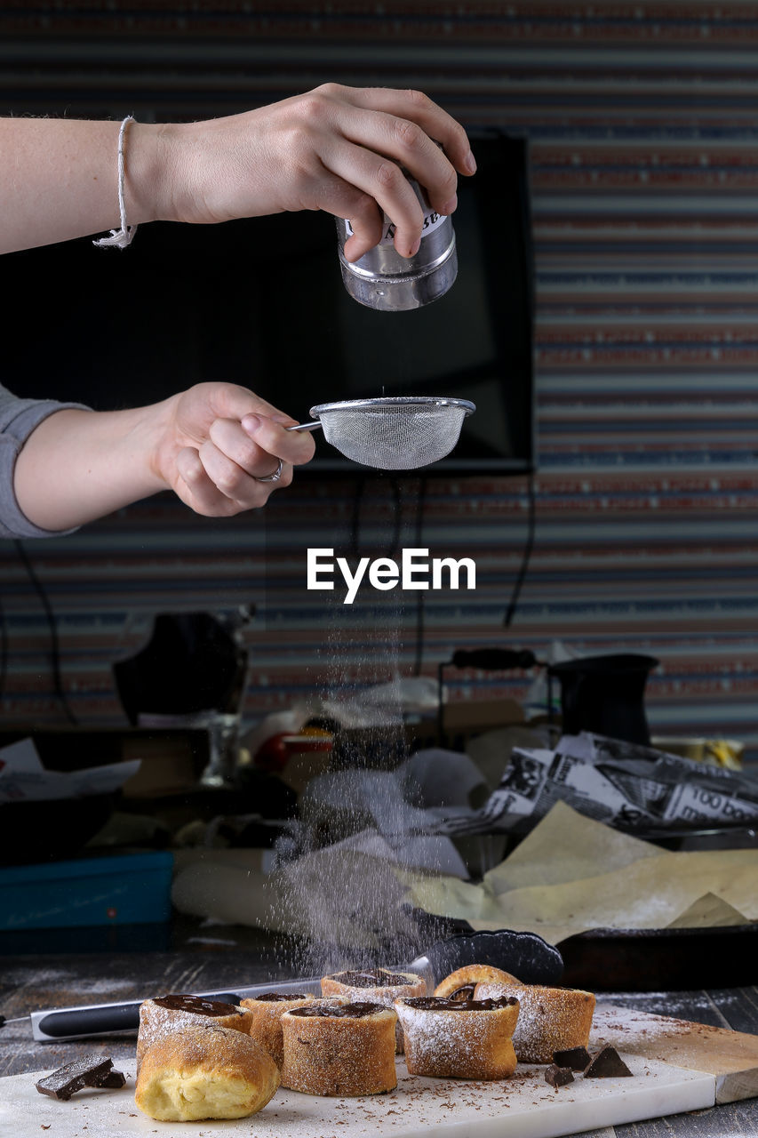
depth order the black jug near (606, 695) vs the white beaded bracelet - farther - the black jug
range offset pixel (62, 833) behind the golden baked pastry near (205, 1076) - 53 cm
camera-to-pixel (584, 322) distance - 154 cm
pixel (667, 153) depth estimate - 156 cm
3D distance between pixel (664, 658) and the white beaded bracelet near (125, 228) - 71 cm
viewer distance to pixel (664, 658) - 148 cm
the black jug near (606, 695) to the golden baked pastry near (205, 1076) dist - 68 cm
